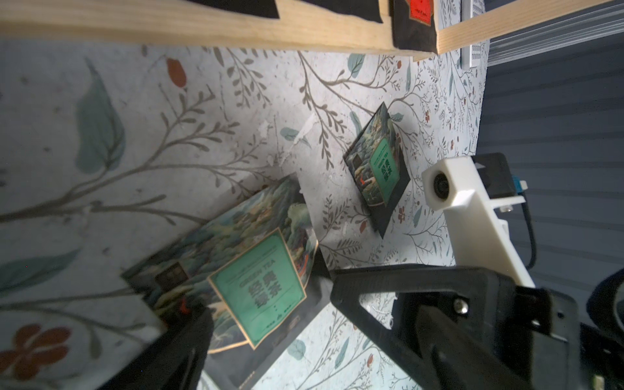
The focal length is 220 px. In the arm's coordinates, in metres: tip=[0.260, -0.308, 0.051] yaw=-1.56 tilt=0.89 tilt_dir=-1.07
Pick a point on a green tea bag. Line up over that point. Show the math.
Green tea bag: pixel (253, 286)
Going straight down, the gripper lands at: (270, 293)
Gap right in the image ~ -0.010 m
Gap up in the image ~ 0.006 m
Image right, in the arm's axes = (cos(yaw), sin(yaw)) = (cos(-1.56), sin(-1.56)) = (0.011, -1.000)
Image up, in the arm's axes = (-sin(yaw), cos(yaw)) = (1.000, 0.011)
Move = gap right * image right + gap up * image up = -0.010 * (0.011, -1.000) + 0.006 * (1.000, 0.011) = (0.006, 0.010) m
Goal = tip + move = (0.260, -0.308) + (0.006, 0.010) = (0.266, -0.298) m
Distance to move = sqrt(0.006**2 + 0.010**2) = 0.012 m
Lined up before the move (within 0.02 m)? 0.012 < 0.02, so yes
